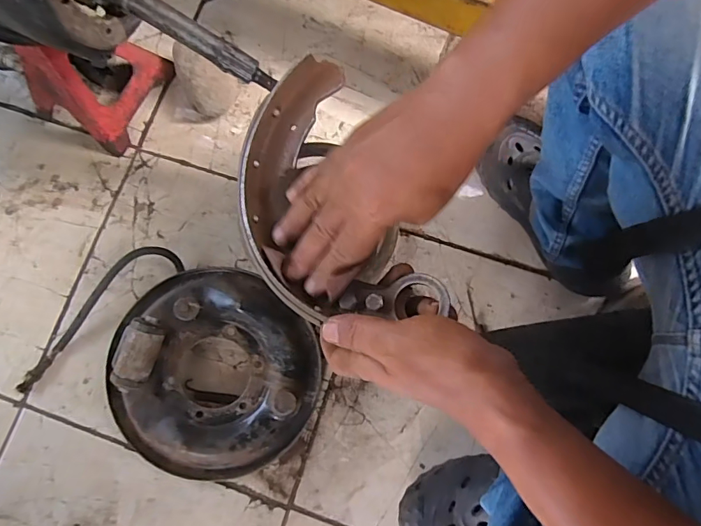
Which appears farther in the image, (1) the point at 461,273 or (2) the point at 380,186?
(1) the point at 461,273

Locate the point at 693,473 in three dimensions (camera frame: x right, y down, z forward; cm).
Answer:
(22.7, 13.9, 29.1)

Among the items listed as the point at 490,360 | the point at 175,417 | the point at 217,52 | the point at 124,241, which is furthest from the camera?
the point at 124,241

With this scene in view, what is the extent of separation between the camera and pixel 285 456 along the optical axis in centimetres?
62.5

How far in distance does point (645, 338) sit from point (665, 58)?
0.950 ft

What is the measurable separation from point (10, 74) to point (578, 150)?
851mm

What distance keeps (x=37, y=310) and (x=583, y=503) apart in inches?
28.90

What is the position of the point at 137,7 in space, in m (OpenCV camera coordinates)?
(-0.206, -0.248, 0.453)

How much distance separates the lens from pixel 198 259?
26.77 inches

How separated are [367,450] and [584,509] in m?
0.43

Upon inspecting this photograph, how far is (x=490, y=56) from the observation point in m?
0.24

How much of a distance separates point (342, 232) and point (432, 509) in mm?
417

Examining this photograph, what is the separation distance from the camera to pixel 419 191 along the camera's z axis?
0.27m

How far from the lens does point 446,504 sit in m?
0.55

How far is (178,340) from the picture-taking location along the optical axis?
2.010 ft

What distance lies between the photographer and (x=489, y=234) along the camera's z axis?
0.67m

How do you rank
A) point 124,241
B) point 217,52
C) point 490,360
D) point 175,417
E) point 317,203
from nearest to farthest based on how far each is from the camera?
point 490,360 < point 317,203 < point 217,52 < point 175,417 < point 124,241

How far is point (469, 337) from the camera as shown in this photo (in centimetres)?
26.1

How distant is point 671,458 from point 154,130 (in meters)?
0.76

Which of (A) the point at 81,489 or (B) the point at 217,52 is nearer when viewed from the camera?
(B) the point at 217,52

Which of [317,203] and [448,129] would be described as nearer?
[448,129]

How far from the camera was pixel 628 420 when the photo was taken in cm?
35.2

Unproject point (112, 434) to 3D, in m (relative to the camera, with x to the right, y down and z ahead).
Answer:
(-0.329, 0.237, 0.650)
